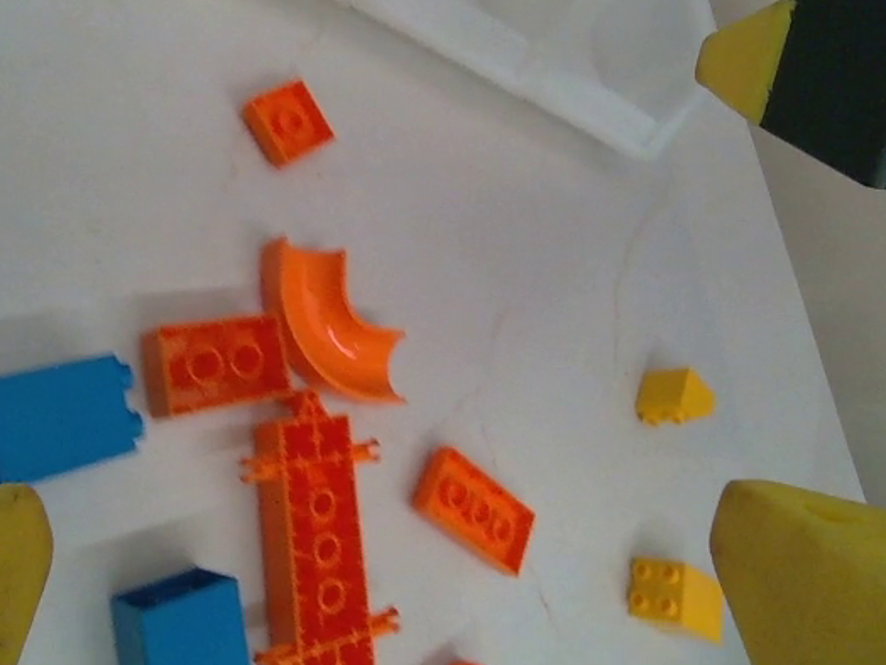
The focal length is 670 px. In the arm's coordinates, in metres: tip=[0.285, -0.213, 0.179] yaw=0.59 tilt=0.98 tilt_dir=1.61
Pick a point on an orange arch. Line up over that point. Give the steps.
Orange arch: pixel (339, 351)
Where the gripper would land: (76, 509)
Error right in the picture ~ 0.094 m
Error up in the picture ~ 0.062 m
Picture right, in the arm's axes = (cos(yaw), sin(yaw)) = (cos(0.59), sin(0.59)) = (0.831, 0.556)
Picture up, in the arm's axes = (-sin(yaw), cos(yaw)) = (-0.556, 0.831)
Move = error right * picture right + error up * picture up = 0.094 * (0.831, 0.556) + 0.062 * (-0.556, 0.831) = (0.044, 0.104) m
Target = tip + move = (0.285, -0.213) + (0.044, 0.104) = (0.329, -0.109) m
Distance to move = sqrt(0.044**2 + 0.104**2) = 0.113 m
Lined up to begin with (within 0.02 m)? 0.113 >= 0.02, so no
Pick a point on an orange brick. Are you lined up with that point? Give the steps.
Orange brick: pixel (459, 498)
Where the gripper would land: (76, 509)
Error right in the picture ~ 0.163 m
Error up in the picture ~ 0.003 m
Picture right, in the arm's axes = (cos(yaw), sin(yaw)) = (cos(0.59), sin(0.59)) = (0.831, 0.556)
Picture up, in the arm's axes = (-sin(yaw), cos(yaw)) = (-0.556, 0.831)
Move = error right * picture right + error up * picture up = 0.163 * (0.831, 0.556) + 0.003 * (-0.556, 0.831) = (0.134, 0.093) m
Target = tip + move = (0.285, -0.213) + (0.134, 0.093) = (0.419, -0.120) m
Distance to move = sqrt(0.134**2 + 0.093**2) = 0.163 m
Lined up (within 0.02 m)? 0.163 >= 0.02, so no
